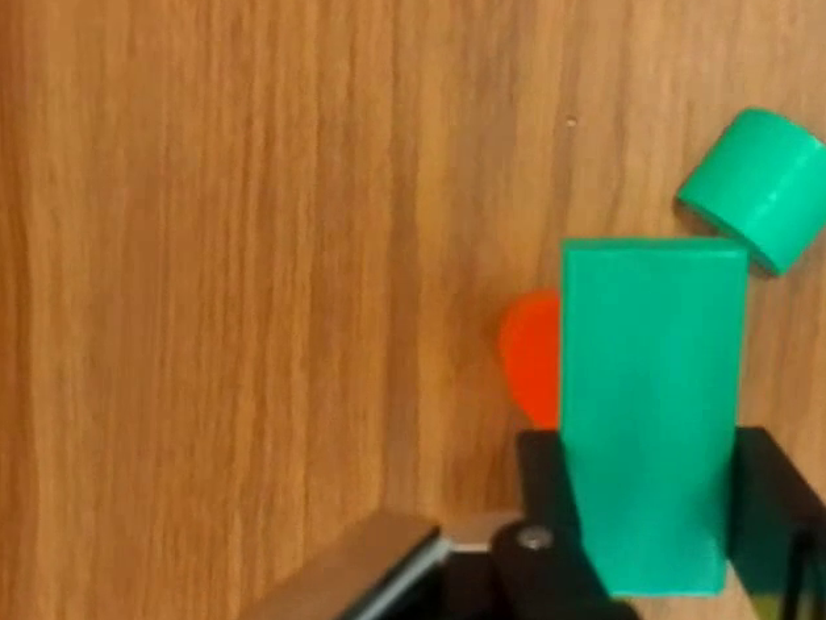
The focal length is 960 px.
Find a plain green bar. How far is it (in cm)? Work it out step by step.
Pixel: (653, 291)
Edge pixels: (649, 594), (655, 240)
Apparent size = sqrt((655 - 649)**2 + (594 - 240)**2) = 354 px
Real size ~ 6.1 cm
Distance = focal length * real size / apparent size = 960 * 6.1 / 354 = 16.5 cm
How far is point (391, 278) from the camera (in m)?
0.28
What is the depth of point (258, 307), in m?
0.28
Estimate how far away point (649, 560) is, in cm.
16.7
